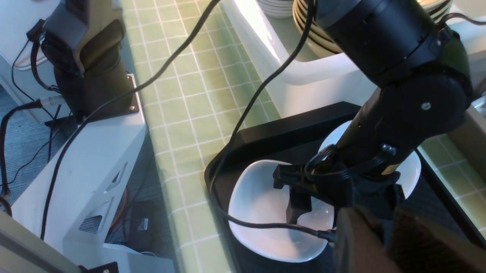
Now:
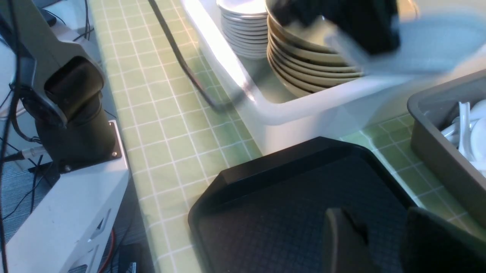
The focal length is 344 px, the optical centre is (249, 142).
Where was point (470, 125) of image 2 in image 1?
out of view
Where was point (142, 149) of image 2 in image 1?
[159, 105]
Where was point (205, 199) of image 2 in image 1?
[221, 158]
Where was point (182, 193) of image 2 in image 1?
[198, 151]
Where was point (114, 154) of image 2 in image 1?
[131, 108]
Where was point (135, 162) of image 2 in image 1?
[152, 117]
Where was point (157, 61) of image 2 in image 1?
[177, 15]
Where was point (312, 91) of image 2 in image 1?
[337, 51]
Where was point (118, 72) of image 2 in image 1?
[136, 25]
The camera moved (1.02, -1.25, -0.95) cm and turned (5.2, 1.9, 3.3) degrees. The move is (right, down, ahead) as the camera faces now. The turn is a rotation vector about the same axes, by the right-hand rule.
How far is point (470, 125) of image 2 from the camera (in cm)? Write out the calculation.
Same point in image 1: out of view, so can't triangulate
Depth by eye ≈ 52.7 cm
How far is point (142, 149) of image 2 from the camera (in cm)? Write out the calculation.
Same point in image 1: (159, 105)
Lens distortion: small
Corrected for the turn = (159, 105) rotated by (-5.2, -1.9, -3.3) degrees = (146, 142)
Shift in y = 142 - 149 = -7 px, too small to triangulate
Depth by eye ≈ 55.8 cm
